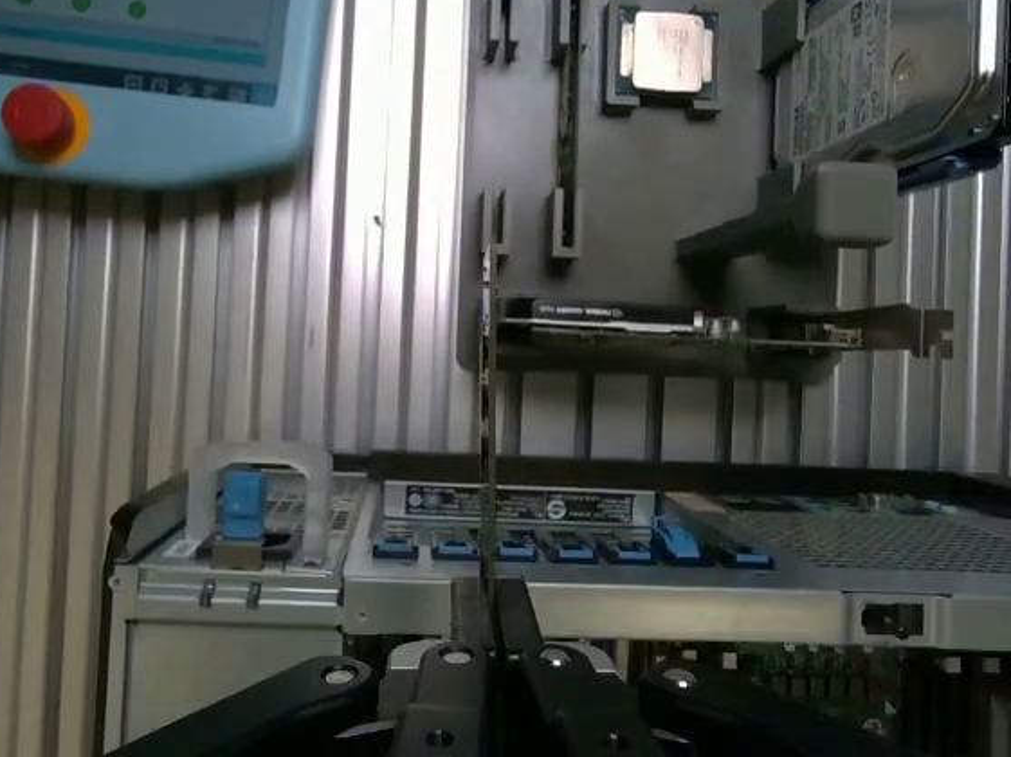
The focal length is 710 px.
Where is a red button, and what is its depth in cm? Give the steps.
Position in the image: (35, 116)
Endpoints: (15, 143), (61, 97)
Size in pixels = √((61 - 15)² + (143 - 97)²) = 65 px
Real size ≈ 3.0 cm
Distance from the camera = focal length · real size / size in pixels = 710 · 3.0 / 65 = 32.8 cm
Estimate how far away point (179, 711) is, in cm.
21.6
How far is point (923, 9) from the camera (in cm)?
27.2
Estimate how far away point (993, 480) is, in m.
0.363
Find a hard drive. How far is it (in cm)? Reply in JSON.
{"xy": [896, 76], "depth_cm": 28.5}
